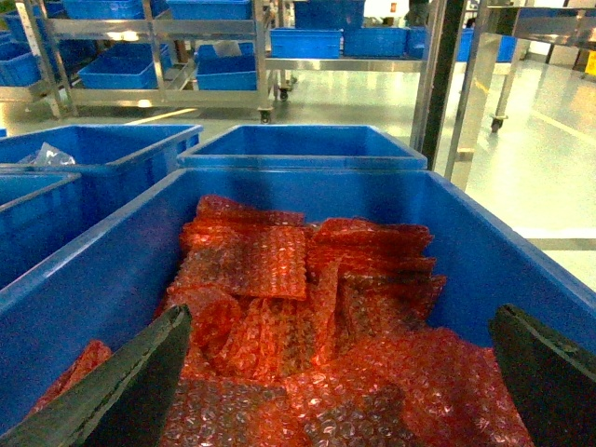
Before grasping the blue bin at pixel (98, 289), should you move the gripper right? Yes or no? Answer: no
Along the viewing direction, how far away is the blue bin at pixel (98, 289)? Answer: 28.3 centimetres
